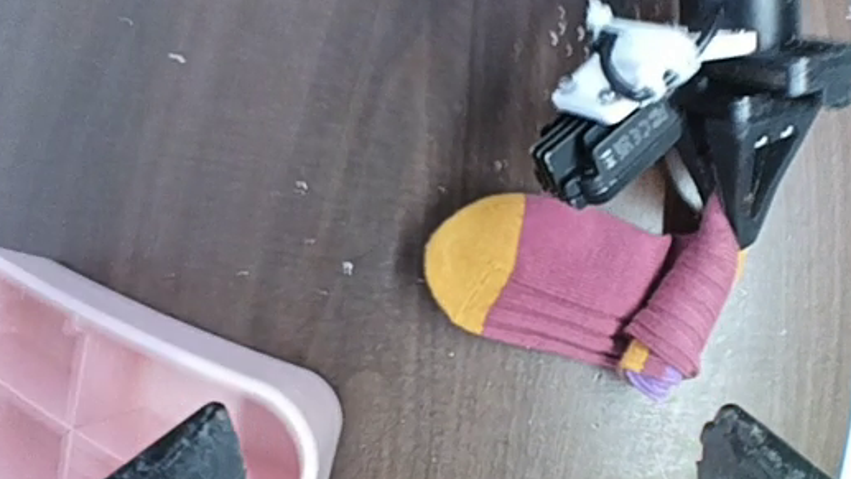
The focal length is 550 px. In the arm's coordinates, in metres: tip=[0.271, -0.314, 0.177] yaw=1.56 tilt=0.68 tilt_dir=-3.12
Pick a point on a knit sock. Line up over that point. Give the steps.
Knit sock: pixel (525, 272)
Spot straight below the gripper: (482, 357)
Gap right in the image ≈ 0.020 m
Gap up in the image ≈ 0.040 m
Image right, in the arm's axes = (cos(yaw), sin(yaw)) = (cos(1.56), sin(1.56)) = (0.011, 1.000)
Image up, in the arm's axes = (-sin(yaw), cos(yaw)) = (-1.000, 0.011)
Move = gap right * image right + gap up * image up = 0.020 * (0.011, 1.000) + 0.040 * (-1.000, 0.011) = (-0.040, 0.020) m
Goal = tip + move = (0.271, -0.314) + (-0.040, 0.020) = (0.231, -0.294) m
Length of the move = sqrt((-0.040)^2 + 0.020^2) = 0.045 m
Lined up already (within 0.02 m)? 0.045 >= 0.02, so no
